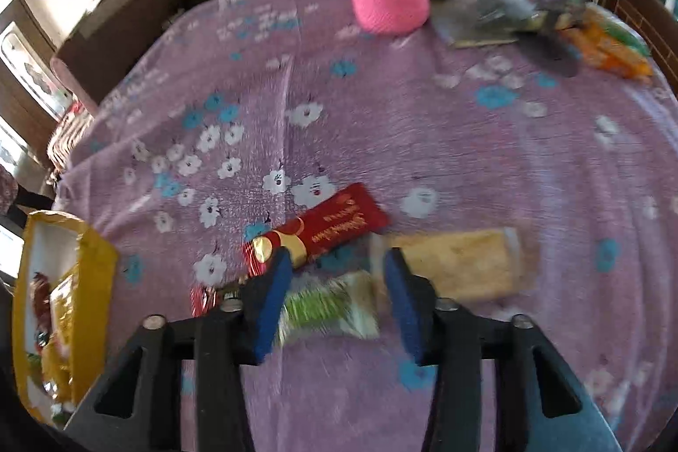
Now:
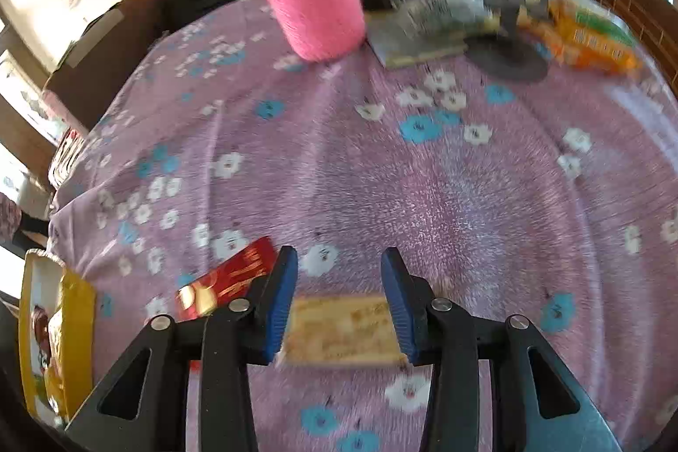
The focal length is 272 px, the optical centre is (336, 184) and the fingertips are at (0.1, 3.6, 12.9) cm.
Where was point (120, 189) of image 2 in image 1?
[157, 141]
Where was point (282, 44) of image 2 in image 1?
[344, 16]
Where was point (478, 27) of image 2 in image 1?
[524, 24]
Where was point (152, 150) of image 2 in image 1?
[204, 99]
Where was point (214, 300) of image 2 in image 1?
[303, 248]
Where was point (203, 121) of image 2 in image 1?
[266, 75]
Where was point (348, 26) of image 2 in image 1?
[418, 6]
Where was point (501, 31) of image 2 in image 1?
[544, 30]
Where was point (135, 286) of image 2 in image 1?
[177, 244]
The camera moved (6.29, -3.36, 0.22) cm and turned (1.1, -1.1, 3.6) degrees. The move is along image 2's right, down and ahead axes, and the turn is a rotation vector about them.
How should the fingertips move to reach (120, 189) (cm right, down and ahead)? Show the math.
Match in image 1: (157, 141)
Lens distortion: too large to triangulate
Depth ≈ 23.3 cm
Right of the camera ≈ -24.3 cm
Down from the camera ≈ 0.6 cm
From the fingertips = (right, down, depth) - fingertips = (-24.3, 0.6, 23.3) - (0.1, 3.6, 12.9) = (-24.4, -3.0, 10.4) cm
Between the fingers? no
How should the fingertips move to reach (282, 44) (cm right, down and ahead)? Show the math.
Match in image 1: (344, 16)
Lens distortion: too large to triangulate
Depth ≈ 28.6 cm
Right of the camera ≈ -6.3 cm
Down from the camera ≈ -16.5 cm
From the fingertips = (right, down, depth) - fingertips = (-6.3, -16.5, 28.6) - (0.1, 3.6, 12.9) = (-6.4, -20.1, 15.7) cm
Between the fingers? no
